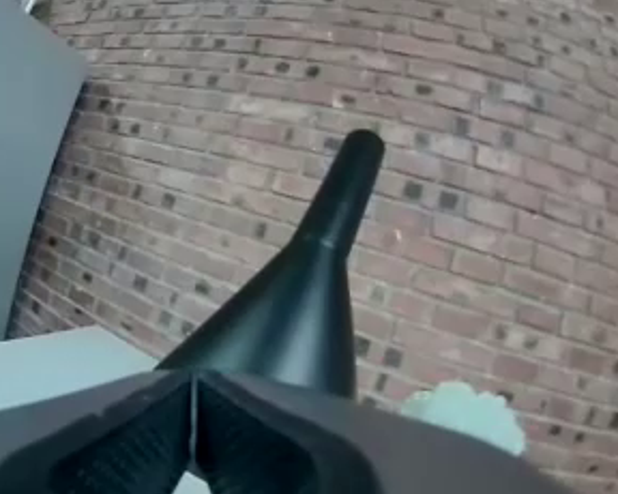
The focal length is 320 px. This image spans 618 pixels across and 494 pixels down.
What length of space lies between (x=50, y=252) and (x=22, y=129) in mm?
407

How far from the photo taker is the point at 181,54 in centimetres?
78.0

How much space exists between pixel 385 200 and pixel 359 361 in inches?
14.11

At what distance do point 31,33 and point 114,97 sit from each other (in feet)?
1.068

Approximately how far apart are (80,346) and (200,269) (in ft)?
1.126

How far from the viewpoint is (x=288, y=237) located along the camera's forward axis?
0.759 meters

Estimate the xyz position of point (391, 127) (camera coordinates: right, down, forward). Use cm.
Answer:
(19.9, -26.6, 74.4)

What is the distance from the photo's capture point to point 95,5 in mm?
816

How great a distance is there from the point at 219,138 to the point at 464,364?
0.780 metres

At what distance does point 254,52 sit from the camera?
2.517ft

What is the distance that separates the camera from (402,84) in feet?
2.433

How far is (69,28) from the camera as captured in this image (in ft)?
2.689

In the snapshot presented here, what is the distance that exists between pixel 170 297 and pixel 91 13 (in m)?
1.079

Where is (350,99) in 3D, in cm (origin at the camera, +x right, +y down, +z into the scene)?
(11.3, -34.2, 75.0)

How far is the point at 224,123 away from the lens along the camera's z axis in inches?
30.27

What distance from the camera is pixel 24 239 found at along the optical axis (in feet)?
2.258

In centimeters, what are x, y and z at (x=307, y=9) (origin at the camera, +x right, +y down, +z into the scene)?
(3.7, -62.6, 75.8)

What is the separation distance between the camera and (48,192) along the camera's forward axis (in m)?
0.794
